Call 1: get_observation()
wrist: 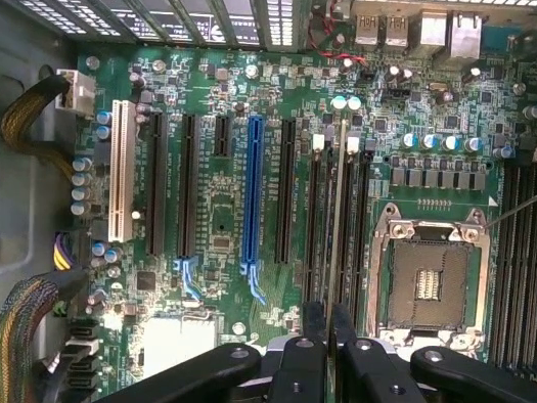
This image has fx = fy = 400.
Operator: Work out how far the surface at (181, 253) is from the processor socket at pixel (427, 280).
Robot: approx. 15.6 centimeters
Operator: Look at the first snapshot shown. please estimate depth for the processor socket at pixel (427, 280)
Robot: approx. 25.4 centimeters
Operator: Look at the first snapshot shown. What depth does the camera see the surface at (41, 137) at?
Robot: approx. 24.2 centimeters
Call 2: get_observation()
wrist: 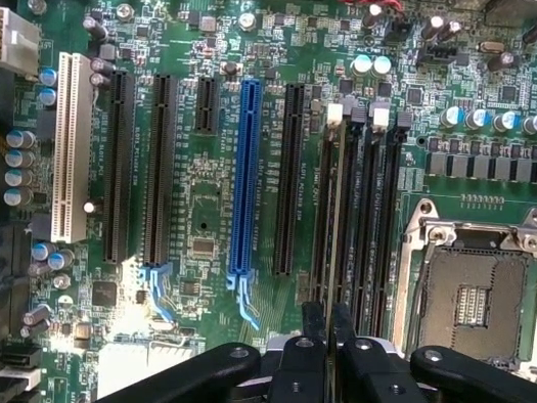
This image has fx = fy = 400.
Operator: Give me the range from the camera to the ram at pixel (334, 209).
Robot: approx. 18.5 centimeters
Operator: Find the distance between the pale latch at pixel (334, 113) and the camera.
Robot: approx. 17.4 centimeters
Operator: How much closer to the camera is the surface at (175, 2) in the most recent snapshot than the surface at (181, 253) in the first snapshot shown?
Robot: 5.6 centimeters
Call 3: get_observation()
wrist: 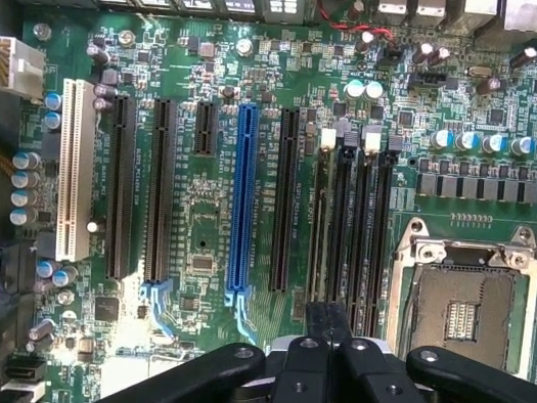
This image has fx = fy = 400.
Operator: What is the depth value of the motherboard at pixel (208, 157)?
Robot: approx. 20.2 centimeters
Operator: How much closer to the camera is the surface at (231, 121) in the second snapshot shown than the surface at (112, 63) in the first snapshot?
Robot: 6.1 centimeters
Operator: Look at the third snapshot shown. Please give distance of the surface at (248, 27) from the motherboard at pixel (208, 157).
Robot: approx. 6.7 centimeters
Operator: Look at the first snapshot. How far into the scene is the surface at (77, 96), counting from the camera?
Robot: approx. 23.6 centimeters
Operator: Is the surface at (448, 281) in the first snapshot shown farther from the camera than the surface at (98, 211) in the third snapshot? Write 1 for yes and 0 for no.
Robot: 1
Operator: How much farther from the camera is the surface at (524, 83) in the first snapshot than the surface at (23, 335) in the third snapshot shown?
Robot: 4.2 centimeters
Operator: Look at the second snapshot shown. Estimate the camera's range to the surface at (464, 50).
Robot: approx. 18.8 centimeters
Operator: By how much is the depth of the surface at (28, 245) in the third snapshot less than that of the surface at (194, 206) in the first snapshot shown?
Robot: 5.5 centimeters
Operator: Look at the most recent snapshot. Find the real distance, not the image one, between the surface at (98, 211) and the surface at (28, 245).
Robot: approx. 3.6 centimeters
